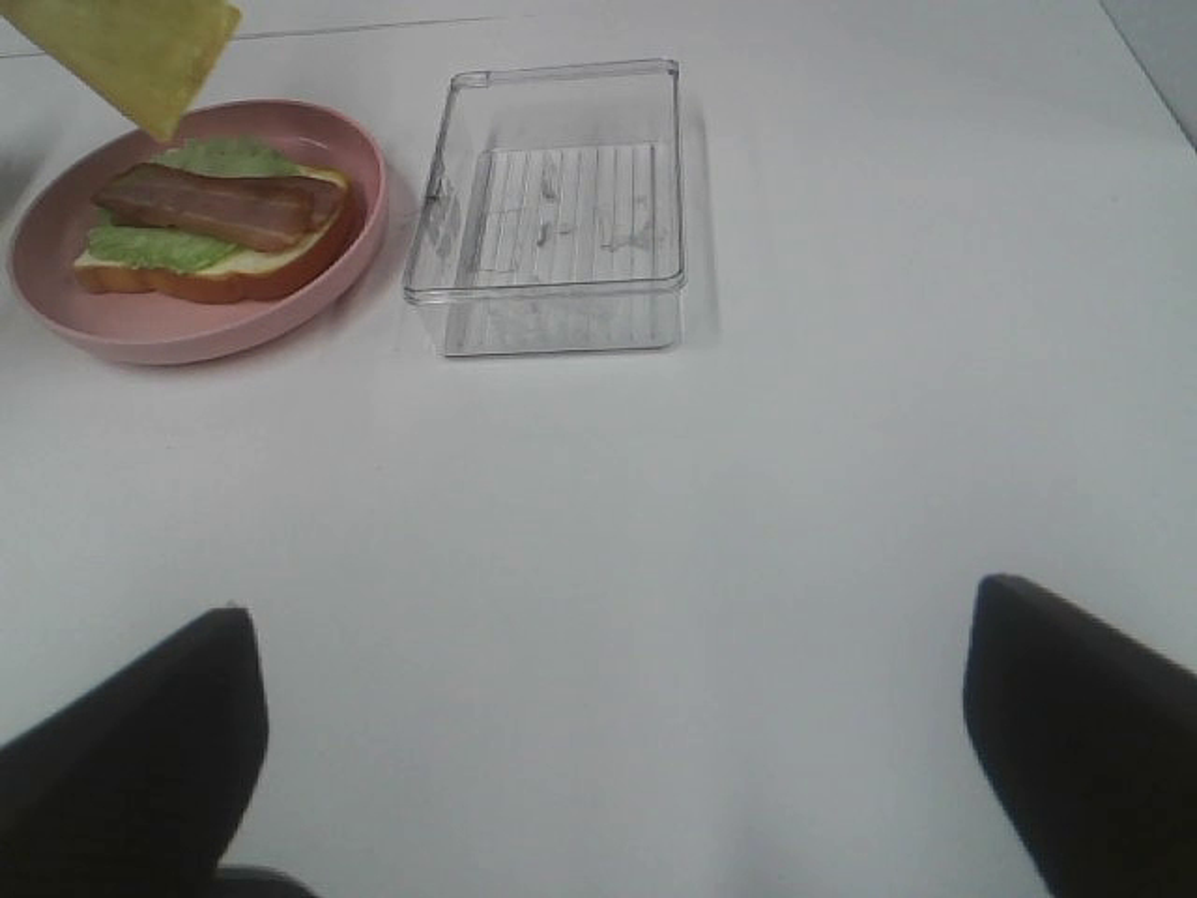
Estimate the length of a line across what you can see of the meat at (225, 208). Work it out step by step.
True size: about 13.3 cm
Opposite edges: (94, 197), (327, 217)
Size in the image = sqrt((327 - 94)^2 + (217 - 197)^2) = 234 px
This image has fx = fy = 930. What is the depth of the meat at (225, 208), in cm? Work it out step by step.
Depth = focal length * true size / size in the image = 930 * 13.3 / 234 = 52.9 cm
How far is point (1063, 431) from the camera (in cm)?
40.3
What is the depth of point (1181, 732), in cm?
8.1
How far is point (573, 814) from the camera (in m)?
0.322
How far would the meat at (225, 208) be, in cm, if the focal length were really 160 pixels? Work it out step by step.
Depth = focal length * true size / size in the image = 160 * 13.3 / 234 = 9.1 cm
